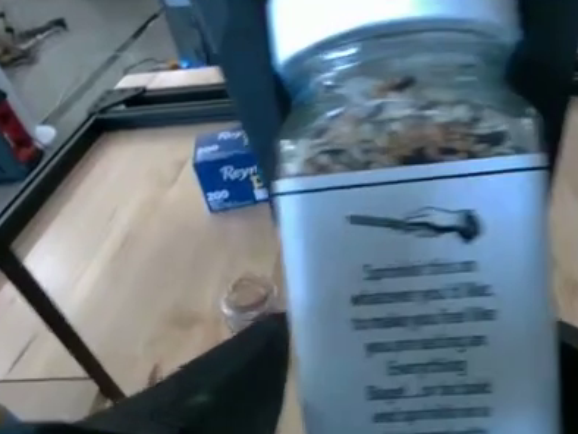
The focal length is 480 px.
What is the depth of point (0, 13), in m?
3.632
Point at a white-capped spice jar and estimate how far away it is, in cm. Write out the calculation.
Pixel: (411, 185)
Edges: (283, 251), (545, 238)
Apparent span = √((545 − 283)² + (251 − 238)²) = 262 px
Physical span ≈ 3.9 cm
Distance from the camera = focal length × physical span ÷ apparent span = 480 × 3.9 ÷ 262 = 7.1 cm
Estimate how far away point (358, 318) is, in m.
0.072
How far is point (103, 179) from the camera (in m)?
0.529
